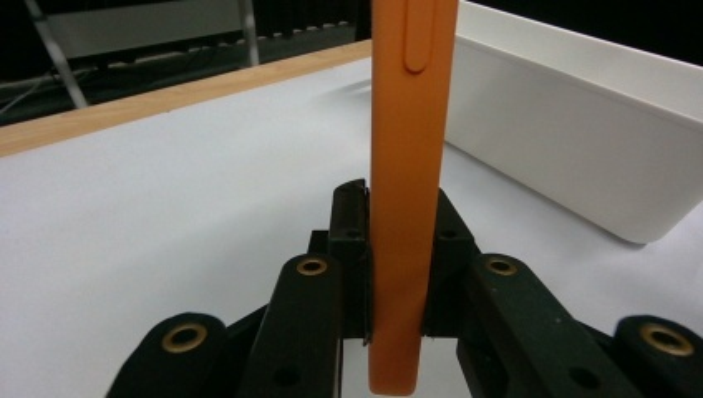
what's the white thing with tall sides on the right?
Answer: It's a plastic bin.
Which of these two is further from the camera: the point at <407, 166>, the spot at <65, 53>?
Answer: The spot at <65, 53> is farther.
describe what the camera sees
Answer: A black gripper is holding a long orange object upright over a white-covered table, with a white plastic bin off to the right.
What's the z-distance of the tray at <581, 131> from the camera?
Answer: Its depth is about 0.235 m.
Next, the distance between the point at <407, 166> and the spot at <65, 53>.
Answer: 1.735 m
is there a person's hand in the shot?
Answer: No, no hand in view.
